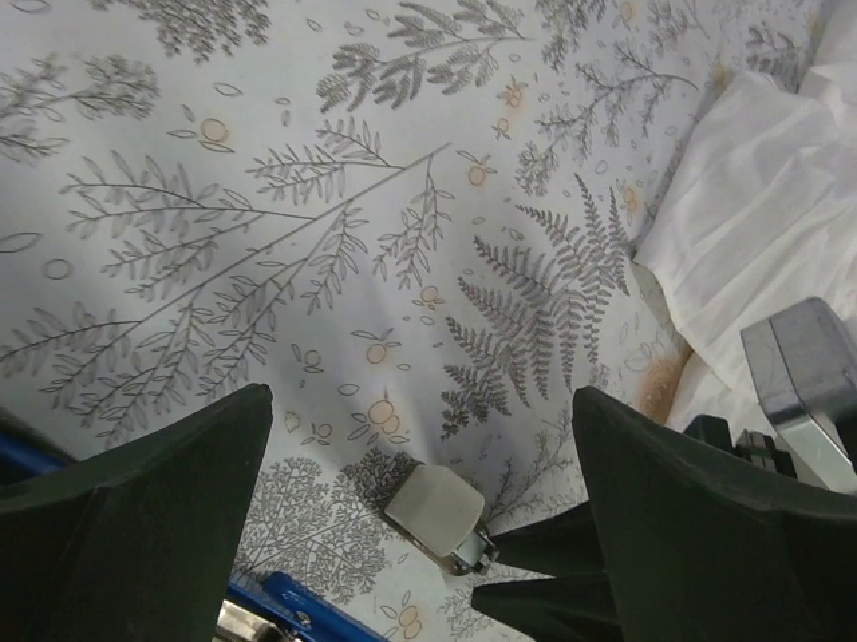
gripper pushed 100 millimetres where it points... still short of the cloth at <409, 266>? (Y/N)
N
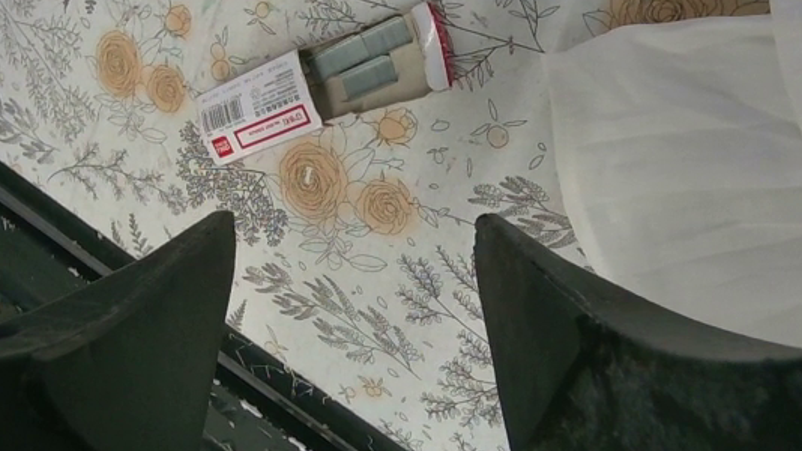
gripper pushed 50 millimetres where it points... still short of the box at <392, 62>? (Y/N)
Y
